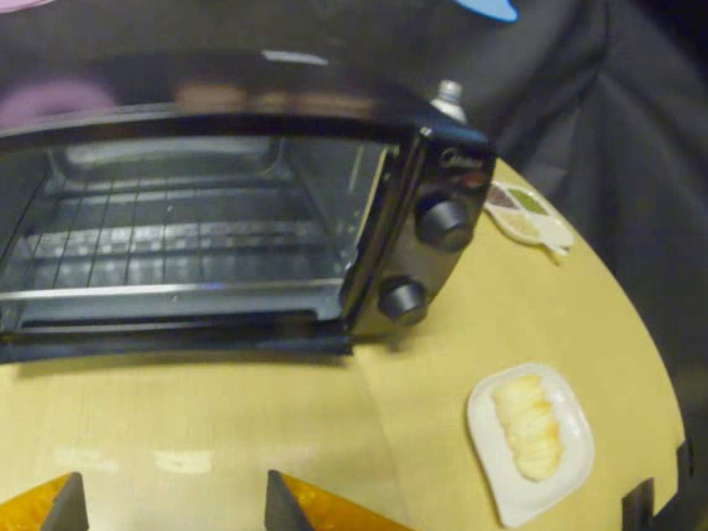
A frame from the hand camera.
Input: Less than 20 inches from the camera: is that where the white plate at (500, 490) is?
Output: yes
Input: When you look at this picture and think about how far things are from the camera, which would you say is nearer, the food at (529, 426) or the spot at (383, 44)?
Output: food at (529, 426)
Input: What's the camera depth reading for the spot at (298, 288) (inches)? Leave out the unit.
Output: 11.3
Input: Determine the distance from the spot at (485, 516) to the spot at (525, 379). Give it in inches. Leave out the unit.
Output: 5.6
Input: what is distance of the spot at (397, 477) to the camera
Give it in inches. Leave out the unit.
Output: 10.0
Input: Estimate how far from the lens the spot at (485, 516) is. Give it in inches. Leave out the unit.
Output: 9.6
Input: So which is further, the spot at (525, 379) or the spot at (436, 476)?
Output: spot at (525, 379)
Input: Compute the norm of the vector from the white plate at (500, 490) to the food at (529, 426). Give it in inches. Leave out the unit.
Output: 2.9
